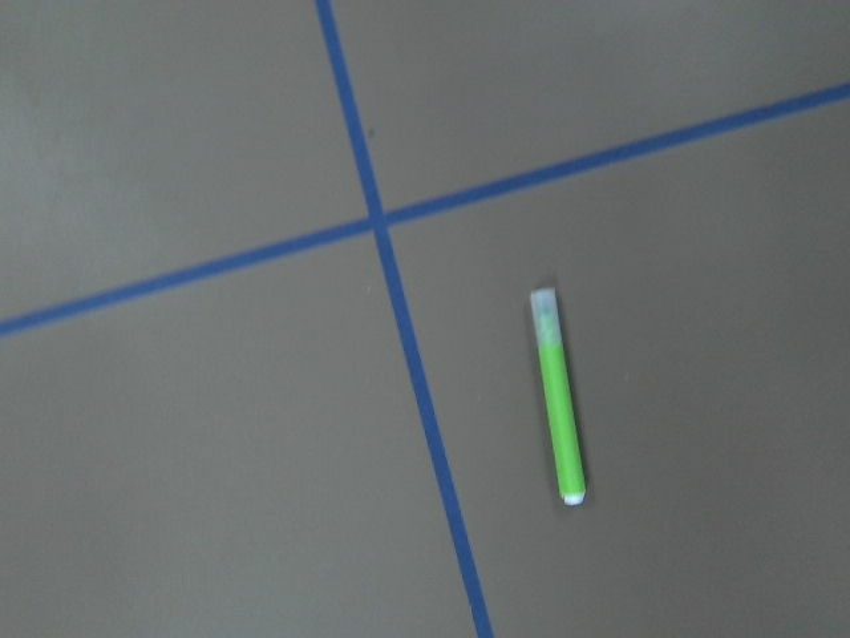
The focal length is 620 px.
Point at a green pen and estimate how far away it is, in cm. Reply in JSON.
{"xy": [545, 305], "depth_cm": 40.4}
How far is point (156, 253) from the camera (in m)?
0.429
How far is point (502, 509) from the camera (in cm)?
40.7
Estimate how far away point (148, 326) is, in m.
0.426
